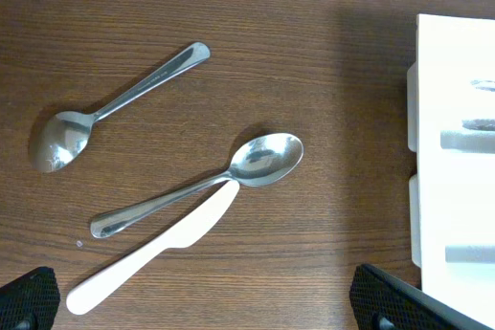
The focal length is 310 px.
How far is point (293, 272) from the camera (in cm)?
27.3
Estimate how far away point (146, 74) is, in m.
0.286
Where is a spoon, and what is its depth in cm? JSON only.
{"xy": [268, 156], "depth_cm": 27.8}
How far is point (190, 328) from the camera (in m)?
0.264
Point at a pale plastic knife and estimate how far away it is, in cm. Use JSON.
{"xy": [89, 293], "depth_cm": 26.3}
